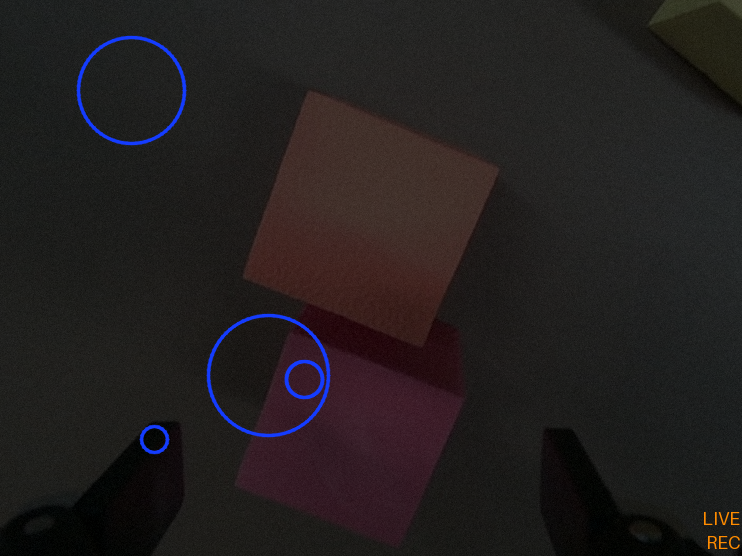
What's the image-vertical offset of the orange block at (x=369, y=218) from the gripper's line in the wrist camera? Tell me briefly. The orange block at (x=369, y=218) is 6.3 centimeters up.
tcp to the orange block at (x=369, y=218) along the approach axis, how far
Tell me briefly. Around 2.2 centimeters forward.
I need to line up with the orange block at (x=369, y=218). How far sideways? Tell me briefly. 0.1 centimeters to the right or so.
